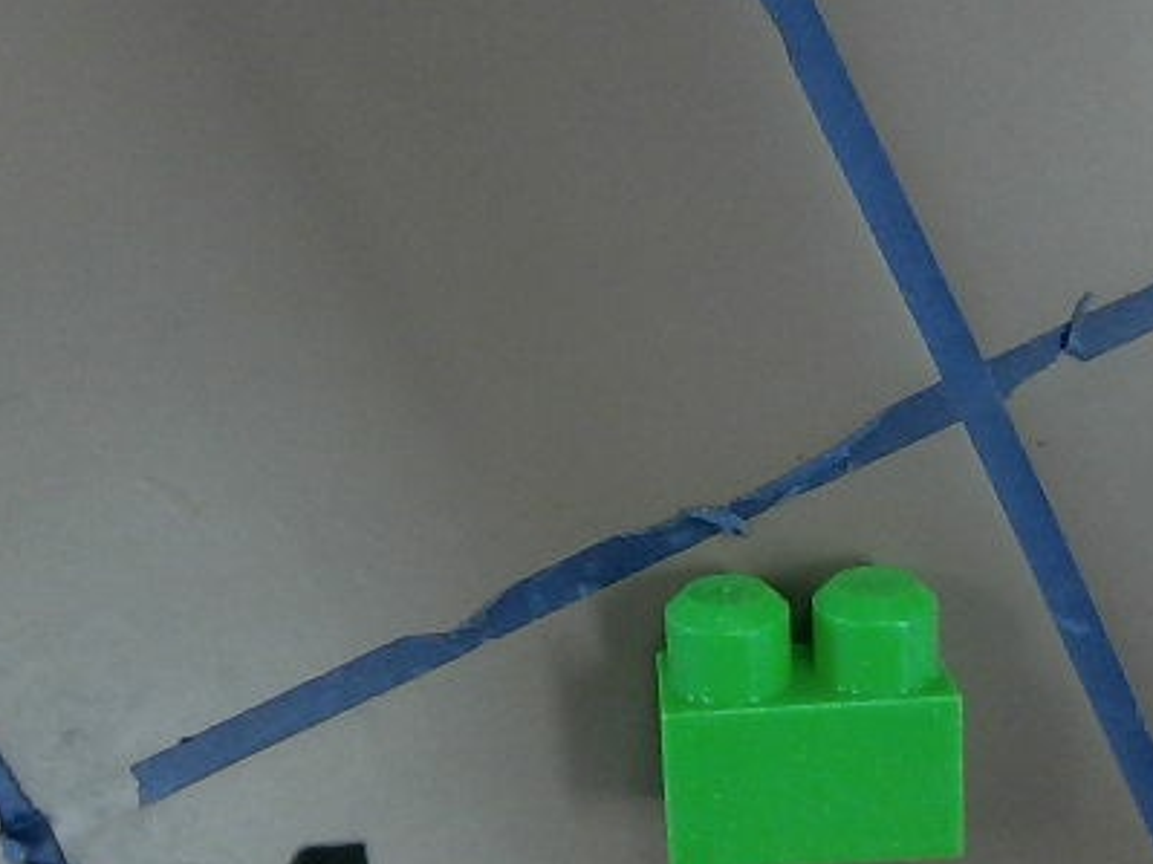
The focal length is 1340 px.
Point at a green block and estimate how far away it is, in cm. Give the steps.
Location: (804, 752)
Endpoints: (663, 728), (960, 710)
Apparent span = sqrt((960 - 663)^2 + (728 - 710)^2) = 298 px
True span ≈ 6.1 cm
Depth = focal length * true span / apparent span = 1340 * 6.1 / 298 = 27.4 cm
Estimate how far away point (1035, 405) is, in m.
0.30
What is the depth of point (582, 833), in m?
0.32
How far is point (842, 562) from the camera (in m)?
0.30
